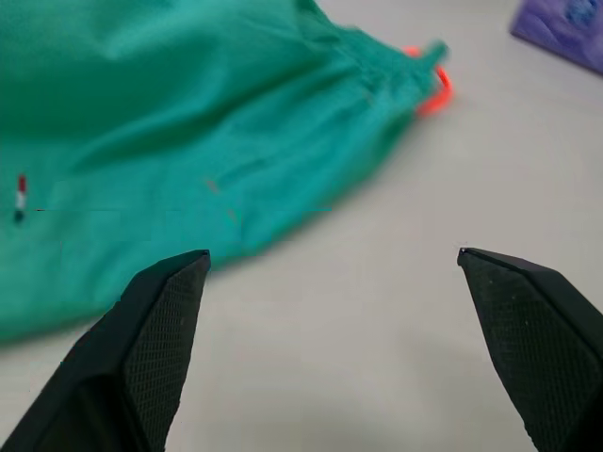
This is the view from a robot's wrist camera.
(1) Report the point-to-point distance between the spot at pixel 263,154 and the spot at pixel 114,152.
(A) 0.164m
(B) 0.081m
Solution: (B) 0.081m
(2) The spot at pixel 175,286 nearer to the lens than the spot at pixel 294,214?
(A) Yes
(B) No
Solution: (A) Yes
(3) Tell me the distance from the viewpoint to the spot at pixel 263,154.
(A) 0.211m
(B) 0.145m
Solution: (A) 0.211m
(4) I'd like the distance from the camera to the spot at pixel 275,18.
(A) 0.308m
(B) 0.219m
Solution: (B) 0.219m
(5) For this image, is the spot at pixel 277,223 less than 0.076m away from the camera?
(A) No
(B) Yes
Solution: (A) No
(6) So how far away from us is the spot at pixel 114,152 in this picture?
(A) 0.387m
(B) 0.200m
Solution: (B) 0.200m
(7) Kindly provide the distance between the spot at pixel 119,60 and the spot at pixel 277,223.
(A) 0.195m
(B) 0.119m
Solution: (B) 0.119m
